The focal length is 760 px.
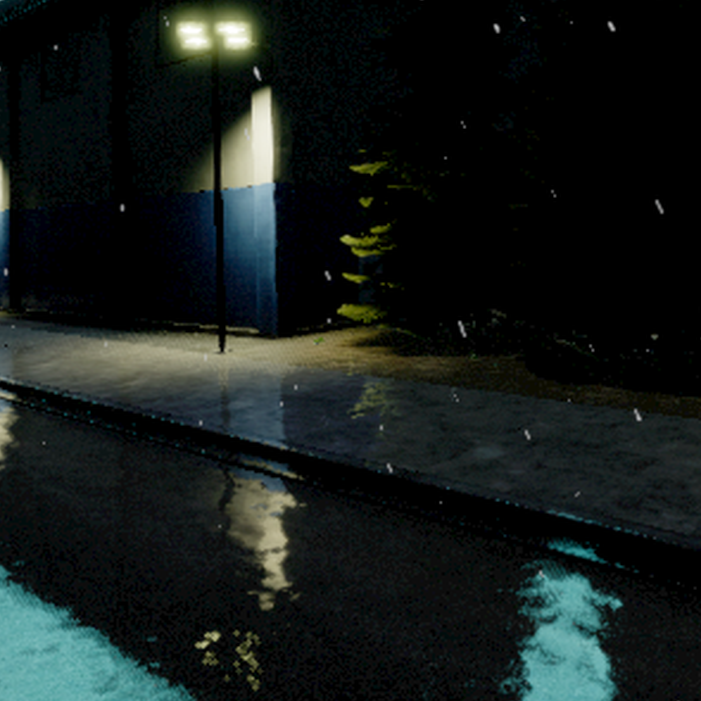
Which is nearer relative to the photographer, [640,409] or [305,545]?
[305,545]

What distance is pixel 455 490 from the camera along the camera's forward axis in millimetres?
10188

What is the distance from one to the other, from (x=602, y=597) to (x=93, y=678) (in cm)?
465

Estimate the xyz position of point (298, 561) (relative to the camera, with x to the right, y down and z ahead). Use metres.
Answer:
(-0.58, 2.20, 8.99)

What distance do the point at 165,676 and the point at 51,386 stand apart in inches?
497

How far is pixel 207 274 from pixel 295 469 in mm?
17814

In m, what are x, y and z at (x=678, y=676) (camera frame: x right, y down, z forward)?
(2.59, 2.47, 6.67)

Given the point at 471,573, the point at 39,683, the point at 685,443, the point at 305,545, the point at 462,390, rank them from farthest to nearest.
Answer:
the point at 462,390 > the point at 685,443 > the point at 305,545 > the point at 471,573 > the point at 39,683

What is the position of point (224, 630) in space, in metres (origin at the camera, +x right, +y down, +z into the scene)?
(-1.15, 2.45, 7.61)

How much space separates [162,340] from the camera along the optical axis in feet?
87.5

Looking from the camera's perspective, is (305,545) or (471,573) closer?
(471,573)

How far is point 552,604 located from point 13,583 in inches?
219

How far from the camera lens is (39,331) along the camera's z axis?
2895 centimetres

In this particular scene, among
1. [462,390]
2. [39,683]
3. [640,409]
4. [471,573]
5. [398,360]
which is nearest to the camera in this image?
[39,683]

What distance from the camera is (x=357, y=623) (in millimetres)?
7643

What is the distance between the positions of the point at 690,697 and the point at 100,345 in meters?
21.2

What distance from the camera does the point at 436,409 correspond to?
14.6m

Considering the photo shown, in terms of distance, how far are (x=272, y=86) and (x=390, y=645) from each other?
20.8 meters

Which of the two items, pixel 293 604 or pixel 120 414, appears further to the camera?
pixel 120 414

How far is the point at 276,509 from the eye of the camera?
34.7 ft

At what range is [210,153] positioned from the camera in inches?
1088

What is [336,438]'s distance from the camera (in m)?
12.9

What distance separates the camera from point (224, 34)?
2243 centimetres
